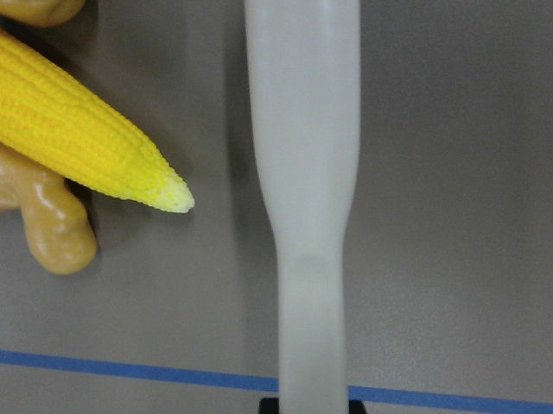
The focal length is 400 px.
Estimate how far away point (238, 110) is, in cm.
22.8
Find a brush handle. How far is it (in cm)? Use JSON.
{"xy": [302, 42], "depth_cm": 11.8}
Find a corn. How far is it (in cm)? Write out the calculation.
Location: (54, 121)
Edge pixels: (58, 173), (106, 103)
Span in the image = sqrt((106 - 58)**2 + (173 - 103)**2) = 85 px
Real span ~ 4.5 cm
Depth = focal length * real span / span in the image = 400 * 4.5 / 85 = 21.2 cm
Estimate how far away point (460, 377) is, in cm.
24.6
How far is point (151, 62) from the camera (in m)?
0.227
